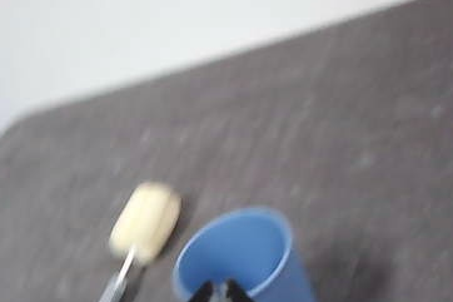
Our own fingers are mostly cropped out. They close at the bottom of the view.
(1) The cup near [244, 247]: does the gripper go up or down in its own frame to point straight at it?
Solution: down
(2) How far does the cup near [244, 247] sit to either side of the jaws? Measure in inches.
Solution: right by 0.7 in
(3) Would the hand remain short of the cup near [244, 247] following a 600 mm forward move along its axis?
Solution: no
